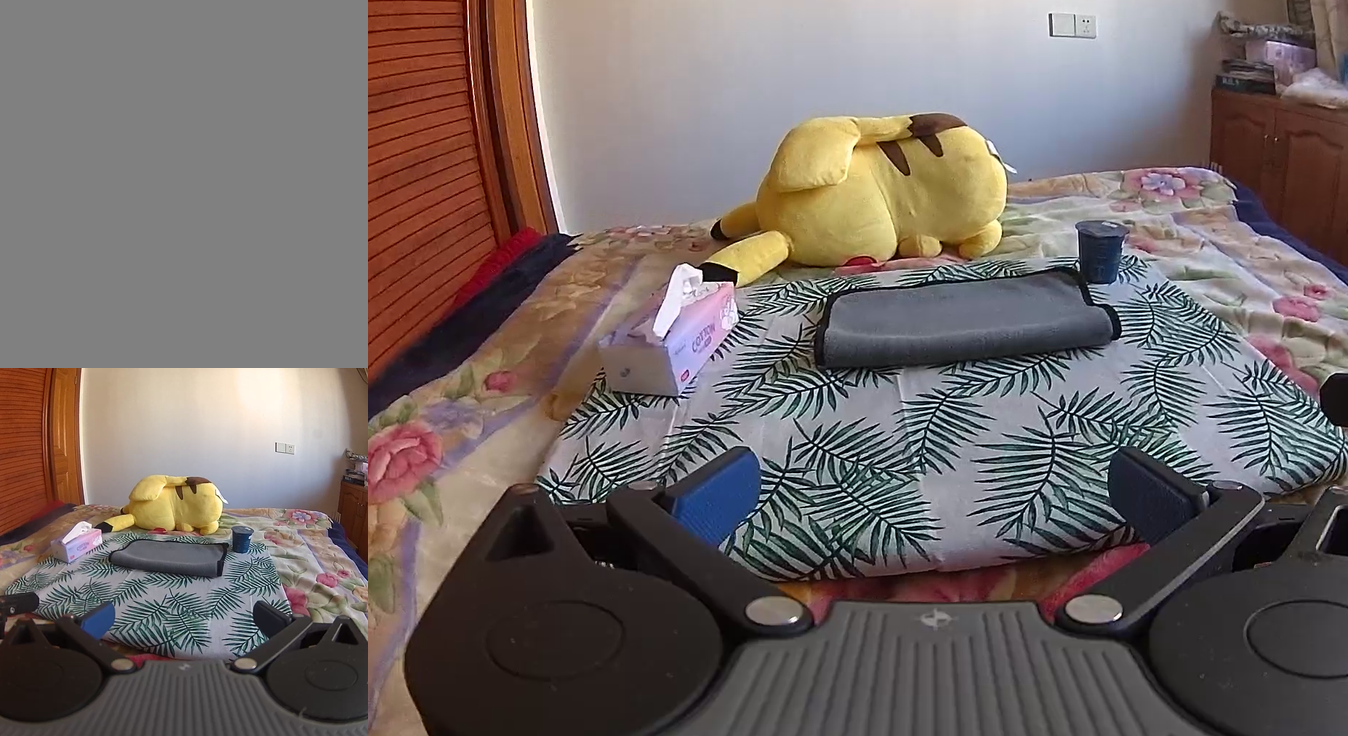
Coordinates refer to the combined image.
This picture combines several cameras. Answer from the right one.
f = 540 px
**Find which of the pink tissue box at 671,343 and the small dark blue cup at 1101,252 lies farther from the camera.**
small dark blue cup

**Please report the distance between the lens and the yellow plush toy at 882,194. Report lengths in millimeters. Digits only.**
761

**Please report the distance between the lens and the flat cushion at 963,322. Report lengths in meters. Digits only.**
0.528

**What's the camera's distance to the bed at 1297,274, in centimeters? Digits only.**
69.2

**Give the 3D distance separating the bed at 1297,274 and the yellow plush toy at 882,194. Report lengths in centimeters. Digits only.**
64.0

